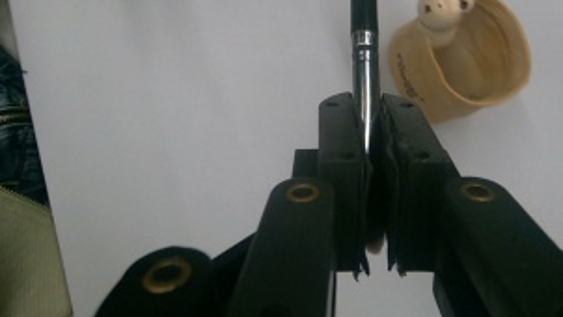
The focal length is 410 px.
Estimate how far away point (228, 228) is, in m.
0.29
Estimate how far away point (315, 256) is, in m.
0.06
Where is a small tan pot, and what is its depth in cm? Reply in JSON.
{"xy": [459, 73], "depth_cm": 32.3}
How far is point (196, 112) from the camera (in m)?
0.30
